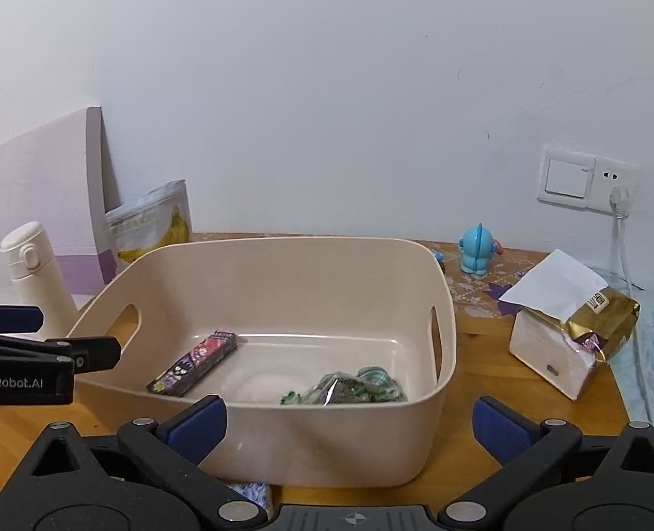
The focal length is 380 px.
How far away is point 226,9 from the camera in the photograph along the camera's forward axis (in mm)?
501

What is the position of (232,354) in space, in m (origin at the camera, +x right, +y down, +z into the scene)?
(-0.104, 0.094, 0.404)

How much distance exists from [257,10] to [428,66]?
0.893 feet

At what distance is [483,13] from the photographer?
424 millimetres

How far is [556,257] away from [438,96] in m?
0.28

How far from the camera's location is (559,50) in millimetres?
416

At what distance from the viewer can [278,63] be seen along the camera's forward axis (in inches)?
20.94

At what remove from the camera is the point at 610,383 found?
0.31m

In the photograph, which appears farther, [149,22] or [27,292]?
[149,22]

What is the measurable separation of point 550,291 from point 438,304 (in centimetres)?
15.0

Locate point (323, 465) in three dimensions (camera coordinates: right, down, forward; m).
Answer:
(-0.004, 0.132, 0.232)

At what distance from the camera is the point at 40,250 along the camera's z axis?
1.134 feet

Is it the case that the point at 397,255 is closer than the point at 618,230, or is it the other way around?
the point at 397,255

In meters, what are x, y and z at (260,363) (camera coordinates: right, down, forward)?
(-0.070, 0.100, 0.390)

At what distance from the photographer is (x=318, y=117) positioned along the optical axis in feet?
1.84

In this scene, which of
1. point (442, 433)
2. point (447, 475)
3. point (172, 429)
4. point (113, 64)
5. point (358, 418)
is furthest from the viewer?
point (113, 64)

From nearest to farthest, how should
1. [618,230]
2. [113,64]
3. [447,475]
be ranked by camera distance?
[447,475] → [618,230] → [113,64]

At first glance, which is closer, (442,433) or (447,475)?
(447,475)

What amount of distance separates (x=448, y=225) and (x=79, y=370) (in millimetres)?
550

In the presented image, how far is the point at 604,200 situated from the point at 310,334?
49.9 cm

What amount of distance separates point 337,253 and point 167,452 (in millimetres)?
309

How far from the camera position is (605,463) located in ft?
0.18

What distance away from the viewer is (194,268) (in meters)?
0.40
